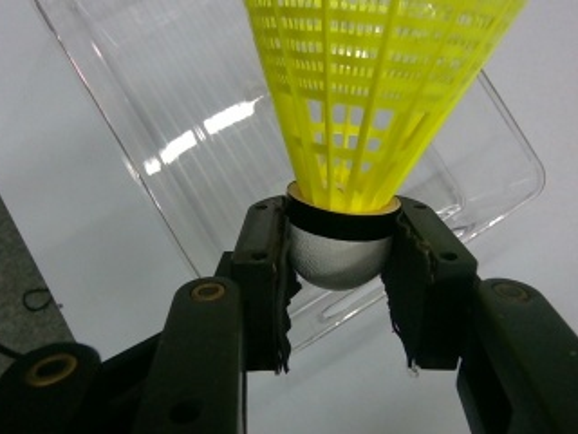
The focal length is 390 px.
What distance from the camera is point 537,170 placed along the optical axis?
0.25 m

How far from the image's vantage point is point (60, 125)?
0.24 metres

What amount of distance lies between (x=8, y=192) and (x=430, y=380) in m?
0.28

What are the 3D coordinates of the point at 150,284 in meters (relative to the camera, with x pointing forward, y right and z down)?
(0.240, -0.084, 0.041)

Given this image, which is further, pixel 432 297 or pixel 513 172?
pixel 513 172

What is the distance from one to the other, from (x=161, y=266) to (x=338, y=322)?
113mm

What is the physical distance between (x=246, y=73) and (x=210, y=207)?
0.290 ft

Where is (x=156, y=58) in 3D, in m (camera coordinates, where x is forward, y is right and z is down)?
(0.250, -0.084, -0.100)

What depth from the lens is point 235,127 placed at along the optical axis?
9.74 inches

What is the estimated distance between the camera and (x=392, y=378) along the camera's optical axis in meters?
0.24

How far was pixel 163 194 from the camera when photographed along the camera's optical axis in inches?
9.57

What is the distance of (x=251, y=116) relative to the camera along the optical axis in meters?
0.25

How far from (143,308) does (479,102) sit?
0.25m

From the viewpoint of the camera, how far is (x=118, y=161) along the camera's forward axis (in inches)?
9.62

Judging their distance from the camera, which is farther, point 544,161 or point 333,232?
point 544,161

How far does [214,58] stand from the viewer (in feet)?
0.82

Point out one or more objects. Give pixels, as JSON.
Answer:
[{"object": "clear plastic tray", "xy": [188, 116]}, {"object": "yellow shuttlecock", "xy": [369, 100]}]
